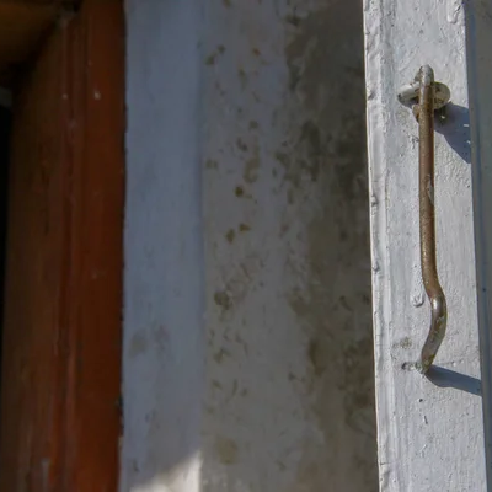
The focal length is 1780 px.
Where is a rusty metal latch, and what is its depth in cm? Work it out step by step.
Pixel: (427, 206)
Edge pixels: (424, 65), (427, 370)
Size in the image = √((427 − 424)² + (370 − 65)²) = 305 px
Real size ≈ 12.0 cm
Distance = focal length × real size ÷ size in the image = 1780 × 12.0 ÷ 305 = 70.0 cm
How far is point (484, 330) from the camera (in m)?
0.692
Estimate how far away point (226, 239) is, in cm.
86.5
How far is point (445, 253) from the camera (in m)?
0.700
